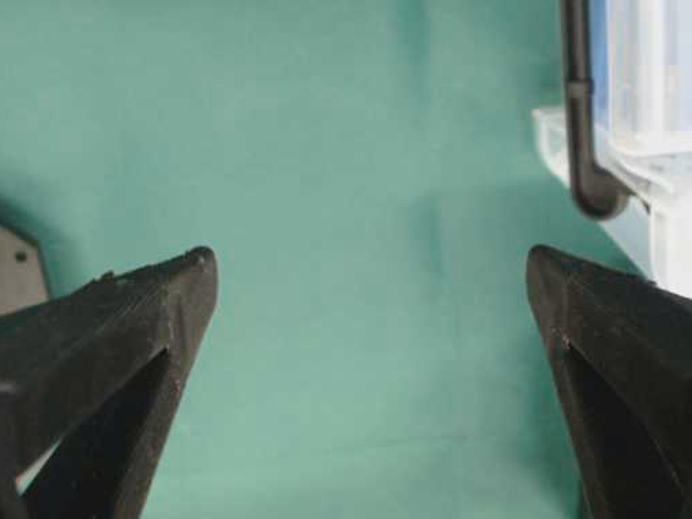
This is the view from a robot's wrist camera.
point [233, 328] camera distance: 42.3 centimetres
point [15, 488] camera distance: 9.3 centimetres
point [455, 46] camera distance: 38.2 centimetres
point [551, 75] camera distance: 39.0 centimetres
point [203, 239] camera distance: 40.5 centimetres
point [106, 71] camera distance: 37.4 centimetres
